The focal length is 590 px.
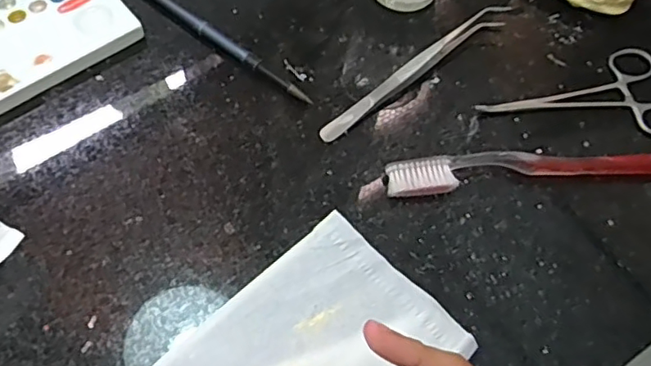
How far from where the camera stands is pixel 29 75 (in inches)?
13.14

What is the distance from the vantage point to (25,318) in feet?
0.918

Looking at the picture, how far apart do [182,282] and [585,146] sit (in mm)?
240

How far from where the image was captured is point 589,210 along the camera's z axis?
12.98 inches

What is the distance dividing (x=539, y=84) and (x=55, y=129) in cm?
28.9

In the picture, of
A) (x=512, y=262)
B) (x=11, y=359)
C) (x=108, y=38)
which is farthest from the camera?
(x=108, y=38)

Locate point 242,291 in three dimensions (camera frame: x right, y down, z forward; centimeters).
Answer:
(-4.2, 5.4, 29.3)

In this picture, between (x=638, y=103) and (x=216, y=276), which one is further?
(x=638, y=103)

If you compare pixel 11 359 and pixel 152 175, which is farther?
pixel 152 175

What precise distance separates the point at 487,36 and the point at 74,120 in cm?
26.0

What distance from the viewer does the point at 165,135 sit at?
334 millimetres

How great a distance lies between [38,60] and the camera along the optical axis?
33.8cm

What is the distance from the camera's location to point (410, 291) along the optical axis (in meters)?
0.296

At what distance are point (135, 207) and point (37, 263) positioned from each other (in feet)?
0.181

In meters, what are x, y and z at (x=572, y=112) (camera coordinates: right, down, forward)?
(0.148, -0.042, 0.359)

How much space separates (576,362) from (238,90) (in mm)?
233

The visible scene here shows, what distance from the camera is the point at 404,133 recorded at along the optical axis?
34.6cm

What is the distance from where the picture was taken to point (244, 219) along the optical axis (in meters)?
0.313

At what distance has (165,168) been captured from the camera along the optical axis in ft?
1.062

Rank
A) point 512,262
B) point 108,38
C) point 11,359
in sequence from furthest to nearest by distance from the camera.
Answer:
point 108,38 → point 512,262 → point 11,359

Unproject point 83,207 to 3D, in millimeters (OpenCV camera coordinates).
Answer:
(-128, 13, 309)

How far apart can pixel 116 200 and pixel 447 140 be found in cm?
18.9

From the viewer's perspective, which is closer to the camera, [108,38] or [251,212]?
[251,212]
